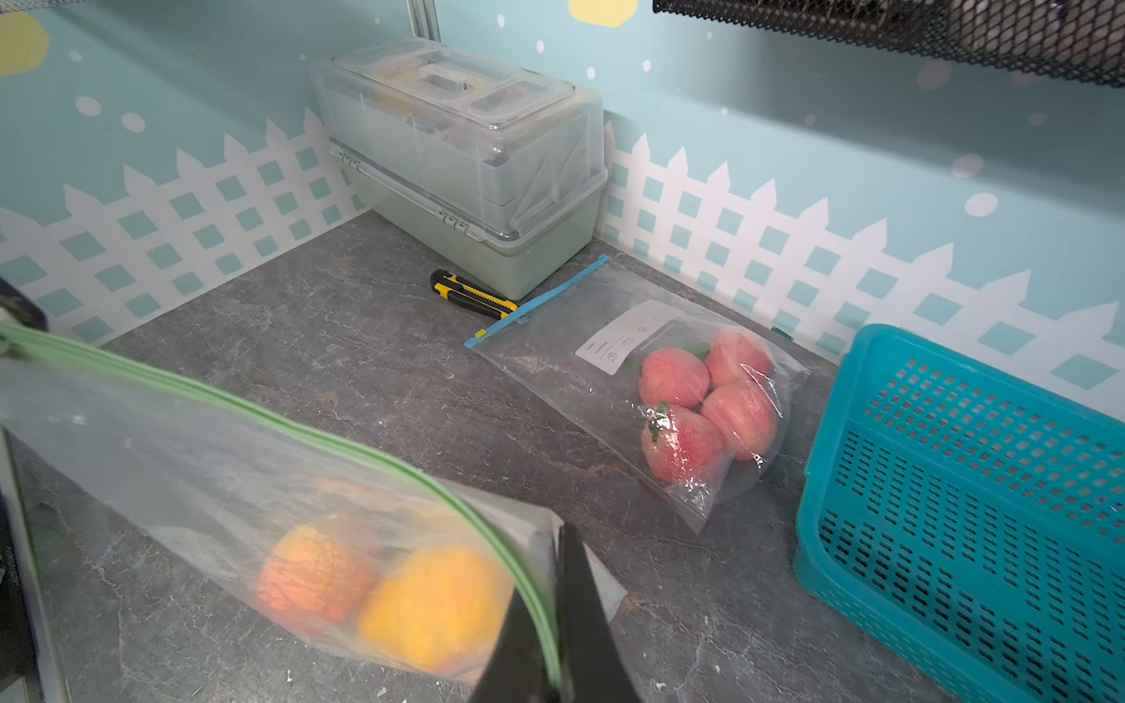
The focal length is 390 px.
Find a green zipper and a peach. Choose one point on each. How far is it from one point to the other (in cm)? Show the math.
Green zipper: at (533, 591), depth ≈ 7.4 cm
Peach: at (674, 382), depth ≈ 41.6 cm
Gap across the image ≈ 13.1 cm
Depth gap = 41.6 - 7.4 = 34.2 cm
Straight-line distance = √(gap across the image² + depth gap²) = √(13.1² + 34.2²) = 36.6 cm
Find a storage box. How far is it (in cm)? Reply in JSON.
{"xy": [470, 135], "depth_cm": 43.2}
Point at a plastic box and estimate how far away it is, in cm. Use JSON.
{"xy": [962, 511], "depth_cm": 38.6}
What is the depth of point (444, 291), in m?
0.559
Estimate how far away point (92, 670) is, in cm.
30.9
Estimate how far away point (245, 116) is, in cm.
57.6
